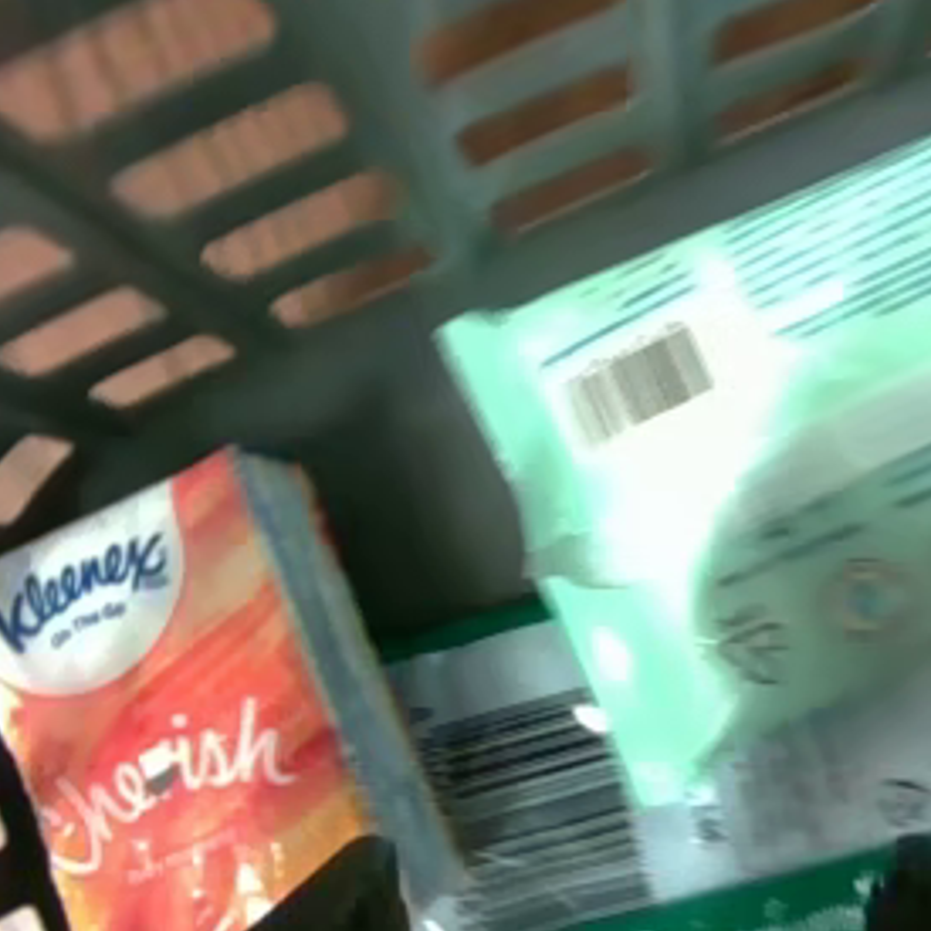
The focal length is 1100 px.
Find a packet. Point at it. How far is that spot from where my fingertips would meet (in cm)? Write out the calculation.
Where the fingertips would meet: pixel (621, 895), depth ≈ 9.5 cm
Packet: pixel (170, 668), depth ≈ 15.5 cm
Ahead = object depth − fingertip depth = 15.5 − 9.5 = 6.0 cm
Right of the fingertips ≈ -6.4 cm
Down from the fingertips ≈ -1.1 cm
Distance = √(ahead² + right² + down²) = √(6.0² + (-6.4)² + (-1.1)²) = 8.8 cm
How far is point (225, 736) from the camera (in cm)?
15.3
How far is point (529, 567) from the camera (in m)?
0.188
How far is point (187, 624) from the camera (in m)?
0.155
